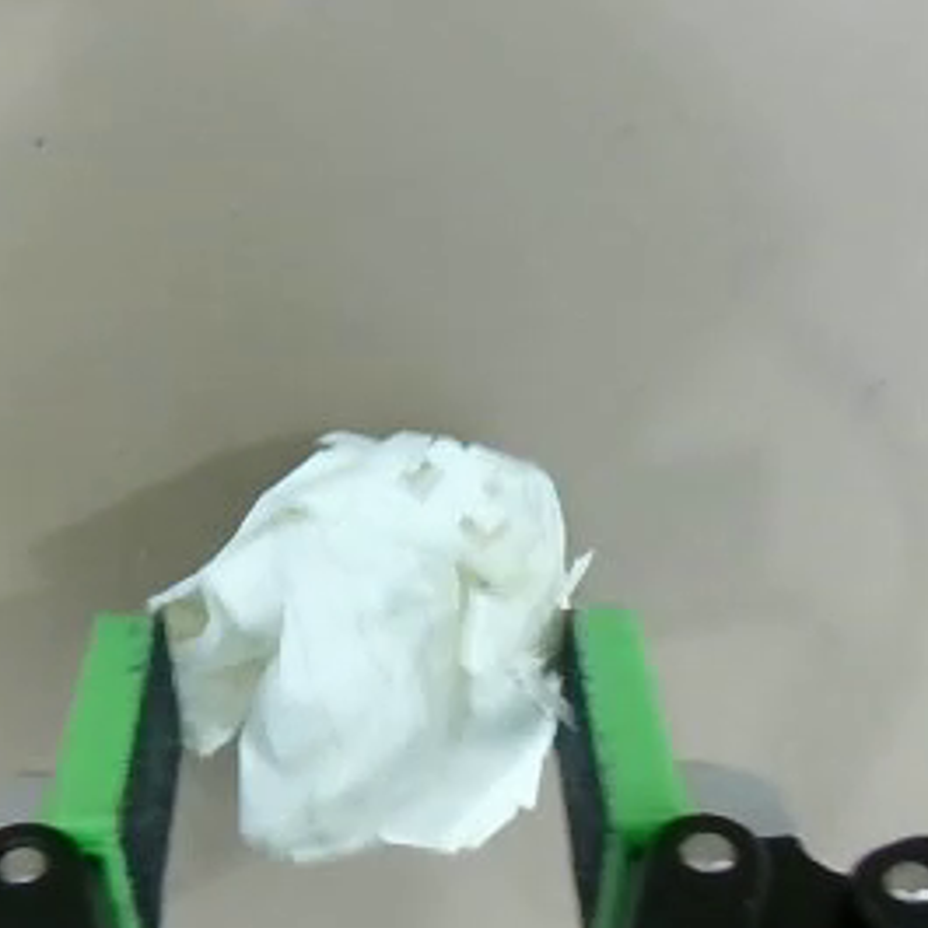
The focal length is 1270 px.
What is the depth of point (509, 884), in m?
0.187
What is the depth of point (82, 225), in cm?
14.4
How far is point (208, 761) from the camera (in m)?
0.171
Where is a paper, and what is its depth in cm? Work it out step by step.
Pixel: (365, 635)
Edge pixels: (369, 439), (369, 845)
Apparent size = 845 − 439 = 406 px
Real size ≈ 4.6 cm
Depth = focal length × real size / apparent size = 1270 × 4.6 / 406 = 14.4 cm
